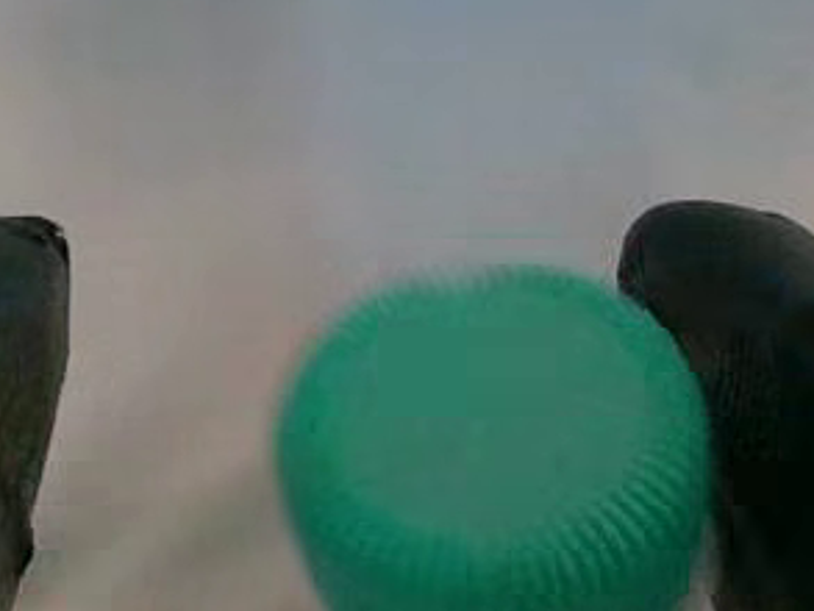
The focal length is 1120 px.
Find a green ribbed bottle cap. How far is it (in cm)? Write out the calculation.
Location: (490, 481)
Edges: (294, 524), (707, 467)
Size in the image = √((707 - 294)² + (524 - 467)²) = 417 px
Physical size ≈ 3.0 cm
Distance from the camera = focal length × physical size / size in the image = 1120 × 3.0 / 417 = 8.1 cm
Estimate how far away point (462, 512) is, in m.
0.08
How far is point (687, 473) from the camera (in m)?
0.08
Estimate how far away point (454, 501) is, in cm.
7.7
